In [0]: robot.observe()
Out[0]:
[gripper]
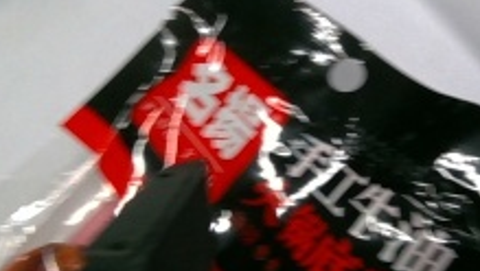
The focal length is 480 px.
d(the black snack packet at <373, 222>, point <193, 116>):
0.049 m
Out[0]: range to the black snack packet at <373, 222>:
0.083 m
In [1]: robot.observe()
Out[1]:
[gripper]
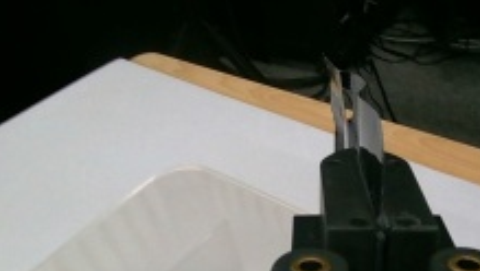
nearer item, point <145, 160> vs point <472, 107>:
Point <145, 160>
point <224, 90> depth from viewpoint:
0.562 m
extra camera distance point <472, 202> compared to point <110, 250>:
0.065 m
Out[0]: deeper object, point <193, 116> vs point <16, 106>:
Point <16, 106>
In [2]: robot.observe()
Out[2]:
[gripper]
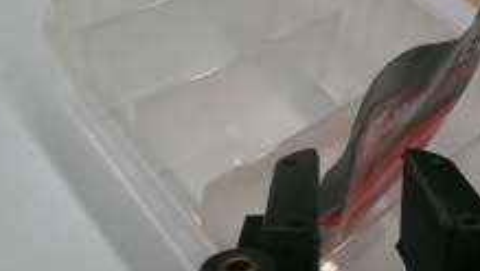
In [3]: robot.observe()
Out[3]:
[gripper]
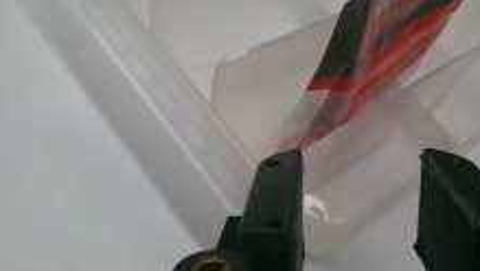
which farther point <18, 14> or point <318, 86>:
Point <18, 14>
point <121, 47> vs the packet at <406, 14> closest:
The packet at <406, 14>
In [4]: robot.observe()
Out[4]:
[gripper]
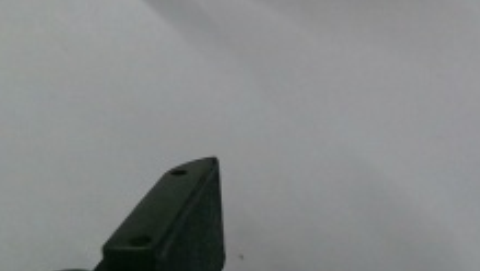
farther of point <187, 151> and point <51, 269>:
Point <187, 151>
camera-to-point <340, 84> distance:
0.191 m
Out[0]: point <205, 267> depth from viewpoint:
0.090 m
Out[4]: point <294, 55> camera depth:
0.195 m
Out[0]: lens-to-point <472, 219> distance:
0.075 m
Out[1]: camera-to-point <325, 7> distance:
1.494 m
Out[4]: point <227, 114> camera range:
0.175 m
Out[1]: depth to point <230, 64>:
1.635 m
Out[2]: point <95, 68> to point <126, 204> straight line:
0.070 m
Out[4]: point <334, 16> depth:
0.212 m
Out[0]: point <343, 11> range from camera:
0.150 m
